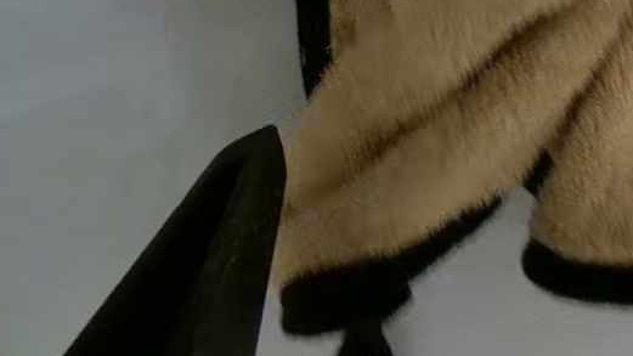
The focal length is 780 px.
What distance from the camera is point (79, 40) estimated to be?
18.1 centimetres

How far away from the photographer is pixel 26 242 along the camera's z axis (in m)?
0.20

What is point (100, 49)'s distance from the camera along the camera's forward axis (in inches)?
7.17

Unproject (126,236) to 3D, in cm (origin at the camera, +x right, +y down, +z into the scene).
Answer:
(-4.2, 1.4, 19.6)

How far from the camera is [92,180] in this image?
0.19m

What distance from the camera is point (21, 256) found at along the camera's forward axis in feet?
0.64

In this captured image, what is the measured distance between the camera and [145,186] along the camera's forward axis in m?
0.19

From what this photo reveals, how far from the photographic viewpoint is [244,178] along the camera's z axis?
0.355ft

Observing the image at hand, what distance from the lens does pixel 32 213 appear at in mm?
193

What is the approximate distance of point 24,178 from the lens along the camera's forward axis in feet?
0.62
